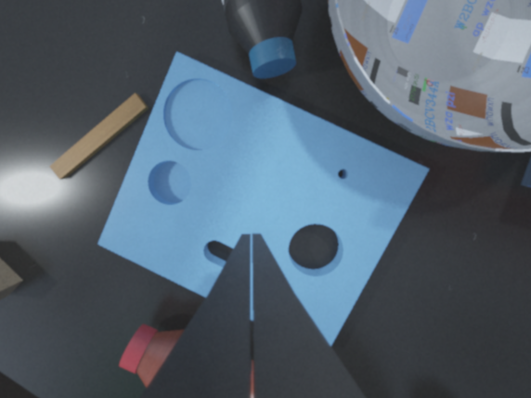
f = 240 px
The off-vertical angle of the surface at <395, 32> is 90 degrees.
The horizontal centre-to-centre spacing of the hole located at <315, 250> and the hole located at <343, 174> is 6.2 centimetres.
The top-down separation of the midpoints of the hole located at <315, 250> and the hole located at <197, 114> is 13.9 centimetres.
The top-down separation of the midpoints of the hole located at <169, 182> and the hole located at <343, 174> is 13.5 centimetres.
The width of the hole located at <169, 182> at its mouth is 3.5 centimetres.
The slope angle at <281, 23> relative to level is 41 degrees.
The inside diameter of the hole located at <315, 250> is 4.2 centimetres.
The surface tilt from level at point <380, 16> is 23 degrees.
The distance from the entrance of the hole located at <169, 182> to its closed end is 1.0 centimetres.
